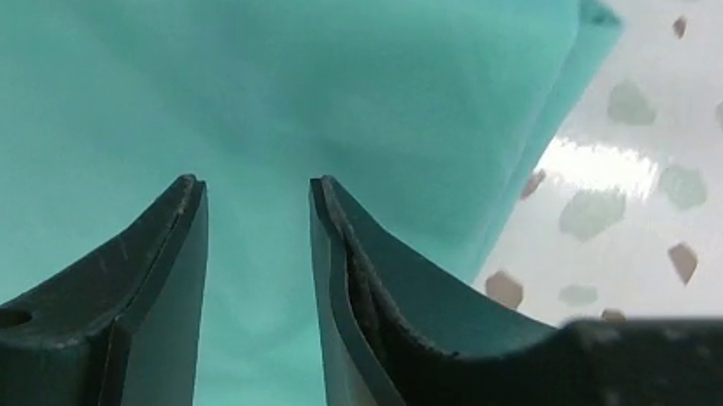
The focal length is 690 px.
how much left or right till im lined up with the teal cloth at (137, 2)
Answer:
That's 1.2 in left.
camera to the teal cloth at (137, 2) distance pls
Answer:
Approximately 7.1 in.
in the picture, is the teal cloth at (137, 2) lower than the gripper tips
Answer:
No.
